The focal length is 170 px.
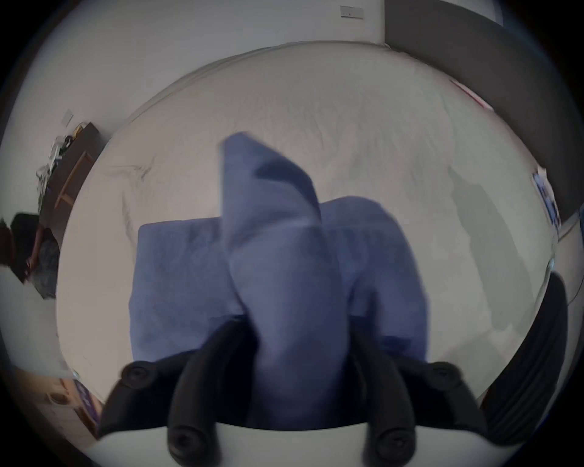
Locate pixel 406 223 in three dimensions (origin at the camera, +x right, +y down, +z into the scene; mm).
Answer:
(108, -10, 139)

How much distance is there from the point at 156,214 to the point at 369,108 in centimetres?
36.0

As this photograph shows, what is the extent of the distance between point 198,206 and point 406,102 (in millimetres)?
400

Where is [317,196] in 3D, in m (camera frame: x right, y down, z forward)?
(0.024, -0.036, 0.162)

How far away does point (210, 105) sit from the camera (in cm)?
29.9

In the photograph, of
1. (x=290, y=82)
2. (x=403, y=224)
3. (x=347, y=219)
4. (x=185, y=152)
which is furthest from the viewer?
(x=290, y=82)

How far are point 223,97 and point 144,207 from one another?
1.030 feet

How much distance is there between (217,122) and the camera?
9.97 inches

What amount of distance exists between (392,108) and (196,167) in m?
0.331

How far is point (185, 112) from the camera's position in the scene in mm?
320

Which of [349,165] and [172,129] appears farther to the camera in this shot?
[172,129]

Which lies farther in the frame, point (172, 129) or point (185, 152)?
point (172, 129)

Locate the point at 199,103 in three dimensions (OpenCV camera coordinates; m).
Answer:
(-0.243, -0.342, 0.324)

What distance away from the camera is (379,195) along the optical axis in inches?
6.06

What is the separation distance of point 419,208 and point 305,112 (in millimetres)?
210

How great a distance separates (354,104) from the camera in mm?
222

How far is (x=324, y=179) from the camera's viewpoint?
16.9cm

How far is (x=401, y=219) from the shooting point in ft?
0.465

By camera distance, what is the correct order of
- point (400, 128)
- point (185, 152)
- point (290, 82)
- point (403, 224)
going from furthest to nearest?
point (290, 82) → point (185, 152) → point (400, 128) → point (403, 224)

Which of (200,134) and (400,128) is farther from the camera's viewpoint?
(200,134)

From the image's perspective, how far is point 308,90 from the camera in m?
0.258

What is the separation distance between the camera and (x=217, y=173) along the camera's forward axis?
196 millimetres

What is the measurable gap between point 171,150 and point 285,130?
223mm
